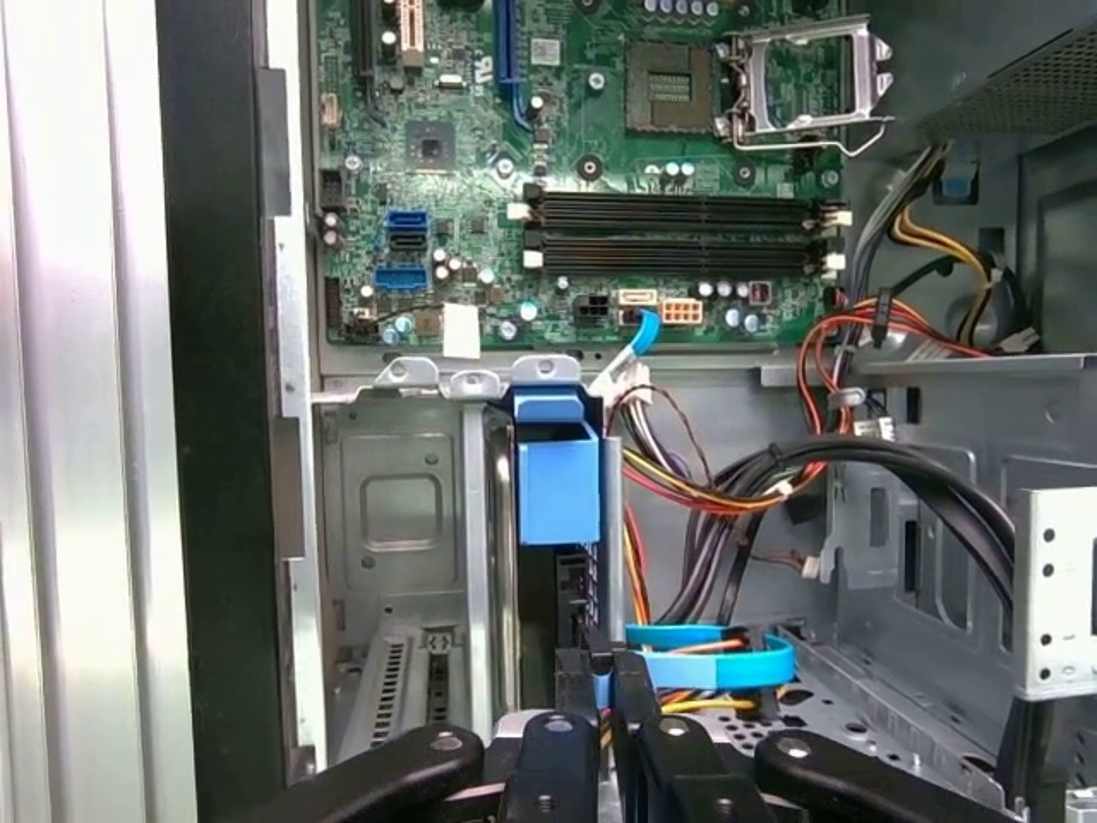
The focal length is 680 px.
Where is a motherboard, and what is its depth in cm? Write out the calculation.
Position in the image: (532, 167)
Edge pixels: (317, 174), (840, 174)
Size in the image = 840 - 317 = 523 px
True size ≈ 25.0 cm
Depth = focal length · true size / size in the image = 680 · 25.0 / 523 = 32.5 cm
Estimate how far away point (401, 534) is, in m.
0.33
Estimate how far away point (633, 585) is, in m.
0.28
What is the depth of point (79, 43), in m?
0.30
